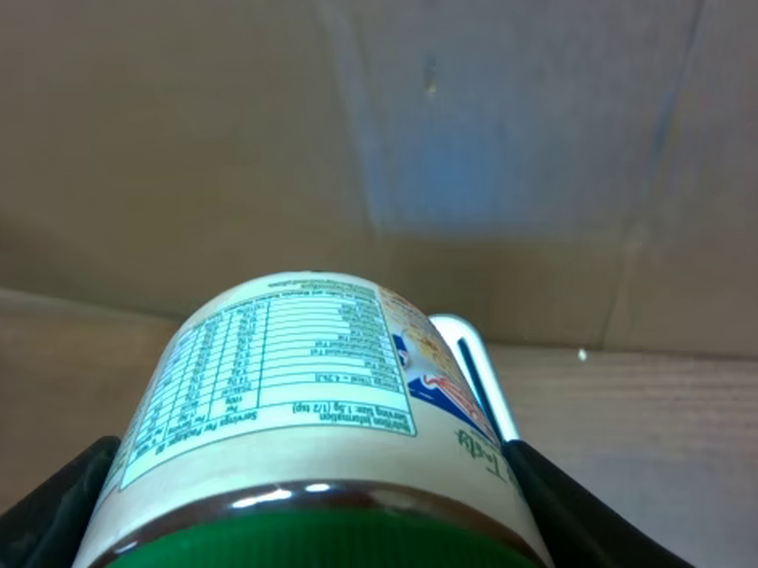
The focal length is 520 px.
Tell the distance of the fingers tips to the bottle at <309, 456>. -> 3.3 cm
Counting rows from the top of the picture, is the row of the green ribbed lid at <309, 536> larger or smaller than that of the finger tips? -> larger
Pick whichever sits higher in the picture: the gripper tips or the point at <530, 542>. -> the gripper tips
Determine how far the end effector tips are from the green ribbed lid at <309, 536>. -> 3.8 cm
